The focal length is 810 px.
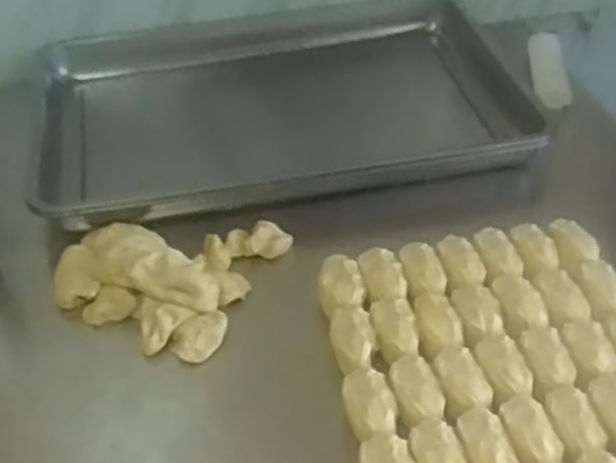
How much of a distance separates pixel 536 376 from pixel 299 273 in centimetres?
29.5

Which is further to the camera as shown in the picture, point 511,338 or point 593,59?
point 593,59

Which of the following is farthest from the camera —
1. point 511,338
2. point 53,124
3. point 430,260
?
point 53,124

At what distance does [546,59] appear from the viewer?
3.770ft

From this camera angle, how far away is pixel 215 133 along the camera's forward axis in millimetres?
1358

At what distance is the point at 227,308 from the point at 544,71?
1.965 feet

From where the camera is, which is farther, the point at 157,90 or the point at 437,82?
the point at 437,82

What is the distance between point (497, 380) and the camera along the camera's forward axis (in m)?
0.690

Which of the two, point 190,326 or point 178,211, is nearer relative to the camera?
point 190,326

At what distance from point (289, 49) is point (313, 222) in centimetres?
40.4

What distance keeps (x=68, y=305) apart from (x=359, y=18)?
25.17 inches

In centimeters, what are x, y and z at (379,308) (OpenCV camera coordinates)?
(6.8, 7.4, 76.6)

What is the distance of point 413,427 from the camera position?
26.05 inches

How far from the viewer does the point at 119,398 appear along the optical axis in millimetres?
765

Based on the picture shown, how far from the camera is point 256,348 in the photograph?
0.804 metres

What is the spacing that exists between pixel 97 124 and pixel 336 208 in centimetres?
45.0

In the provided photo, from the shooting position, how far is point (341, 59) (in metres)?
1.360

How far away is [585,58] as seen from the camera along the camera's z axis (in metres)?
1.384

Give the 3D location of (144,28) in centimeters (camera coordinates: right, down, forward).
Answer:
(-24.1, -29.8, 122.2)

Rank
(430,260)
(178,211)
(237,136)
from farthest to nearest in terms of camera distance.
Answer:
(237,136)
(178,211)
(430,260)

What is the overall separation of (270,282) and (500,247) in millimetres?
245

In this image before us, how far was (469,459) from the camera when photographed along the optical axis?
631 millimetres

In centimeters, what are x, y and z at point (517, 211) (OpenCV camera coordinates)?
(26.6, -2.5, 102.1)
